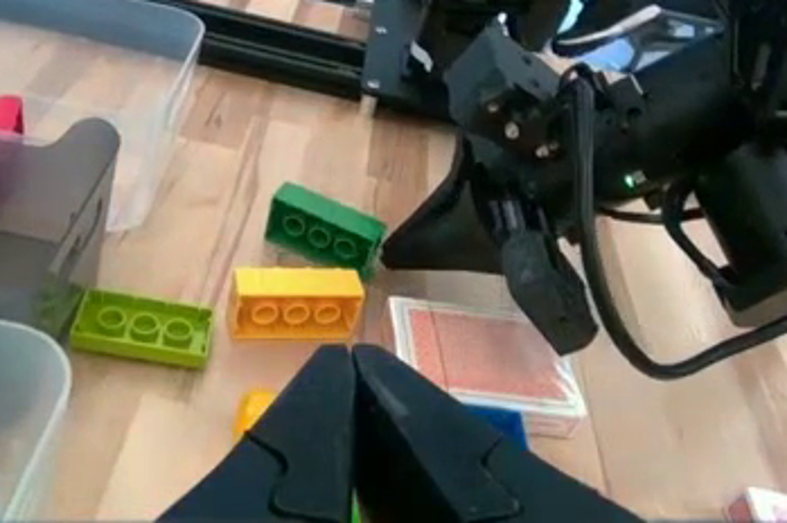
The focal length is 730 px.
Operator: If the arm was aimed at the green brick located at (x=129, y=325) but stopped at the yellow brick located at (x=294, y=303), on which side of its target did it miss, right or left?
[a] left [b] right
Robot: [b]
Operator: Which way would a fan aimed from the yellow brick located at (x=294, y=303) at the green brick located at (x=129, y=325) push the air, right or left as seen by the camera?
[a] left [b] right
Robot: [a]
